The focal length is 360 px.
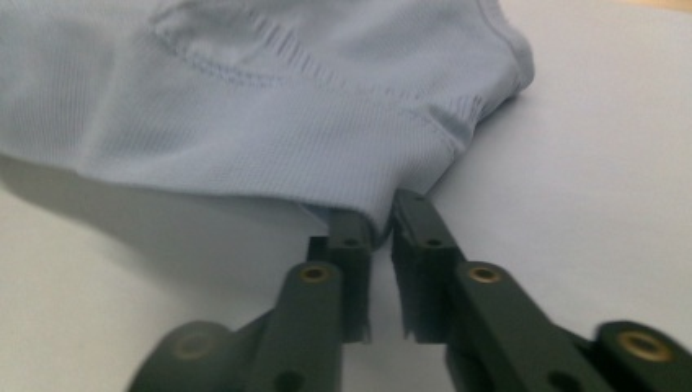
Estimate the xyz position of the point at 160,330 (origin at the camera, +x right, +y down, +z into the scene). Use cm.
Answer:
(-6.2, 4.5, 11.8)

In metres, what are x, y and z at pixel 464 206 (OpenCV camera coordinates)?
(0.050, 0.005, 0.148)

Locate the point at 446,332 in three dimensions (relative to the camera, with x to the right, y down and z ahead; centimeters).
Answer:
(2.2, 3.0, 7.6)

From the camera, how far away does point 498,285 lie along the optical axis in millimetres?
67

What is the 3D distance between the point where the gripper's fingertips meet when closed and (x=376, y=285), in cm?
2.9

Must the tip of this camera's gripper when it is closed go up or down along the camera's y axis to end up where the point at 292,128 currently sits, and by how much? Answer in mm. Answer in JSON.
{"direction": "up", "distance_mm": 27}

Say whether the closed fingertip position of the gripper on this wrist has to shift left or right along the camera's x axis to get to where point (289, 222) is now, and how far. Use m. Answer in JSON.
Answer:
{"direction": "left", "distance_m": 0.031}

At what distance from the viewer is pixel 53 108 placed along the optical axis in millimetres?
122

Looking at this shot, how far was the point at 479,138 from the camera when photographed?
0.173 metres

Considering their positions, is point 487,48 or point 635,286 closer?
point 635,286

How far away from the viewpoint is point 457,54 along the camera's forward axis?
17.3 centimetres

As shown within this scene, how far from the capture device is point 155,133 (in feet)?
0.382

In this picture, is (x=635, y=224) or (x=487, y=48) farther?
(x=487, y=48)

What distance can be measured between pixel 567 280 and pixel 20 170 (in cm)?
23.6

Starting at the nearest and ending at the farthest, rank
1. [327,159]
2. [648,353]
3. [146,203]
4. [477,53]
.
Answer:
[648,353] → [327,159] → [146,203] → [477,53]

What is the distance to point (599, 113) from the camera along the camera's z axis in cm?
18.3

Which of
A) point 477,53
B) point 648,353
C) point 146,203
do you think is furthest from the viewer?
point 477,53

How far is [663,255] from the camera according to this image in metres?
0.133

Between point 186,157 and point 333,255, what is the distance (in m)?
0.060

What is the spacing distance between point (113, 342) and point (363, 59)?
5.90 inches

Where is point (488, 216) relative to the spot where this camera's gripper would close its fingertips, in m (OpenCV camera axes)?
(0.050, 0.002, 0.032)

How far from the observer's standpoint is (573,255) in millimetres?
133

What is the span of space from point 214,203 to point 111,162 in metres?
0.043

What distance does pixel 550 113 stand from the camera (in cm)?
18.4

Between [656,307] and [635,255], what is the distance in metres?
0.020

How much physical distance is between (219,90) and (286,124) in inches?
1.47

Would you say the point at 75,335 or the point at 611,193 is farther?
the point at 611,193
